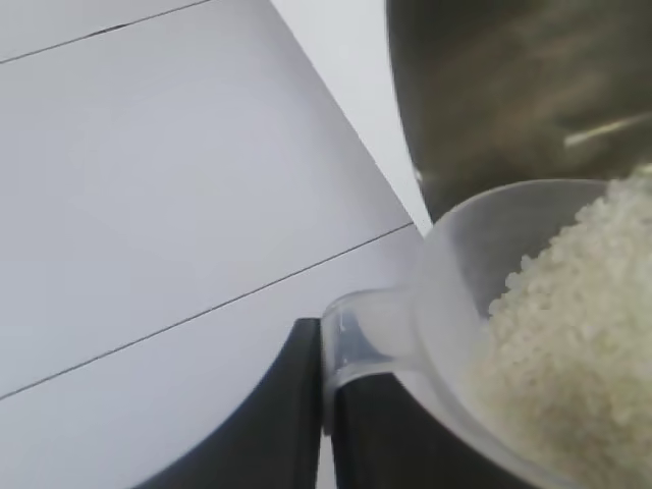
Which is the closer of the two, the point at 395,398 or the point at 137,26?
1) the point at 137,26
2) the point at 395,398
2
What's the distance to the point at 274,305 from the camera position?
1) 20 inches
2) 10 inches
1
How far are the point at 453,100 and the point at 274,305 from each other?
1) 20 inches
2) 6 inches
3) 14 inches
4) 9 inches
3
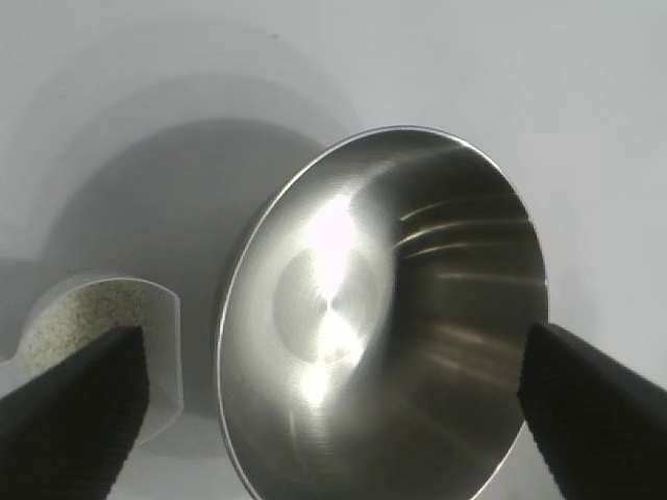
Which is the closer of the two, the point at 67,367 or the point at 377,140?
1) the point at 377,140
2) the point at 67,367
2
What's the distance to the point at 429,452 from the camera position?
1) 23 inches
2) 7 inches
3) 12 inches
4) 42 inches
3
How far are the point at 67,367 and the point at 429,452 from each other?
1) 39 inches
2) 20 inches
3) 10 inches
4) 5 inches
3
